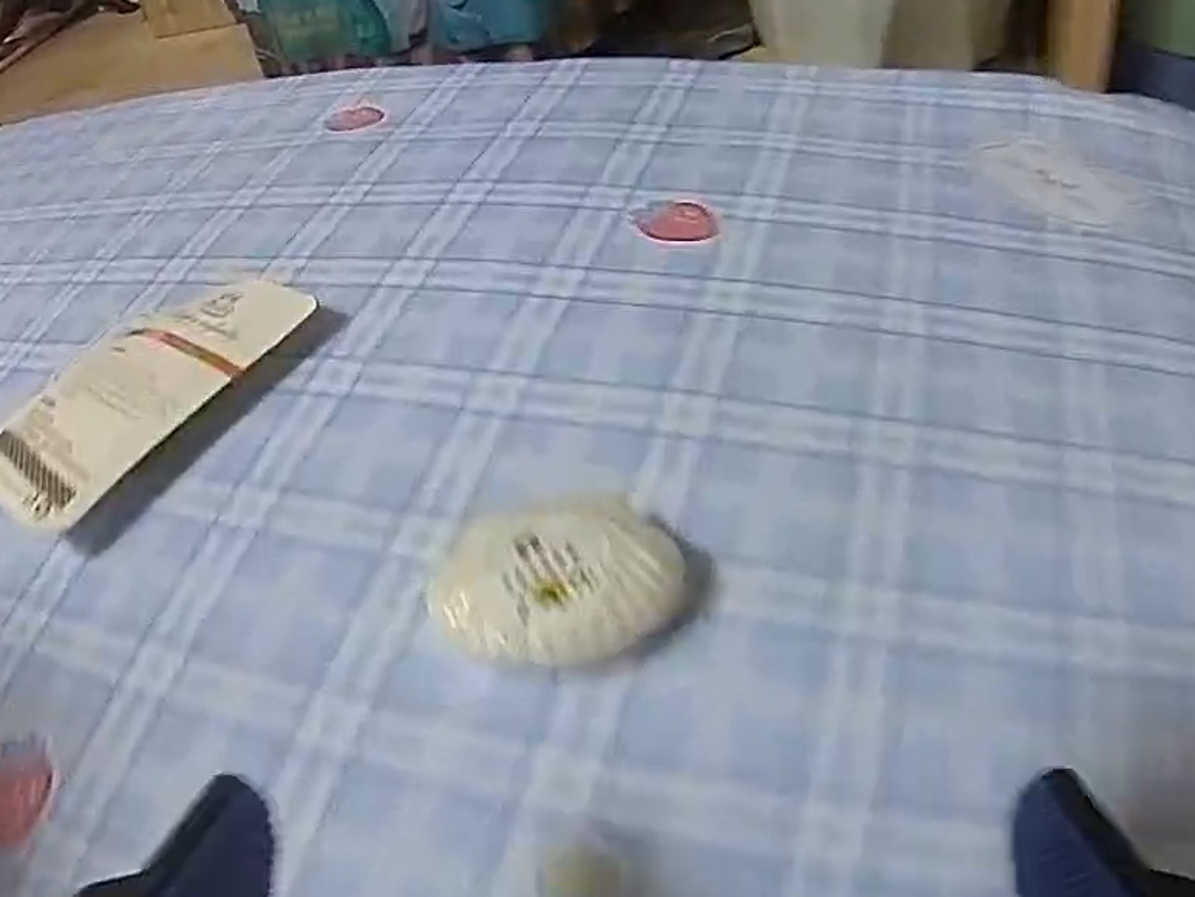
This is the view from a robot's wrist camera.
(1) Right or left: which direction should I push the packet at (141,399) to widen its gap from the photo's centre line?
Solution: left
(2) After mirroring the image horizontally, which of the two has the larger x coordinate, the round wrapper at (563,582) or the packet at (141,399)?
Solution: the packet
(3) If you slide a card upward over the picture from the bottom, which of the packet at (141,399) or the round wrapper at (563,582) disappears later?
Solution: the packet
